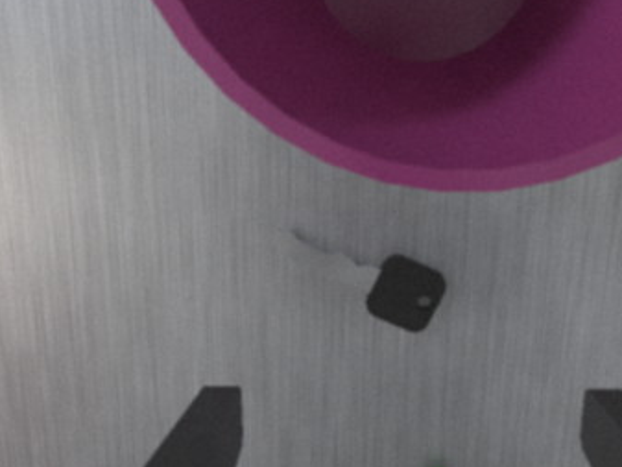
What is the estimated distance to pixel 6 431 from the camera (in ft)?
0.680

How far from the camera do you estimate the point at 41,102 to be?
17.8 centimetres

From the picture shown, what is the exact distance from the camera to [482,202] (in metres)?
0.174

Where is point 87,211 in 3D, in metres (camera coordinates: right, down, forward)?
(-0.061, -0.006, 0.186)

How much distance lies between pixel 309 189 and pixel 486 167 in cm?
9.6

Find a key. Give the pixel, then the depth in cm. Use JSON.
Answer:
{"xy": [381, 283], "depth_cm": 18.0}

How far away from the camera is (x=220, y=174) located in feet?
0.587

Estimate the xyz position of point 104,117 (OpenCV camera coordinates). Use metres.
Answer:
(-0.055, -0.031, 0.178)

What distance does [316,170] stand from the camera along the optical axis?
0.578 ft

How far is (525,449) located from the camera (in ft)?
0.632

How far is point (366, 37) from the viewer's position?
6.36 inches

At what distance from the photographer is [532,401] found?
18.8 cm
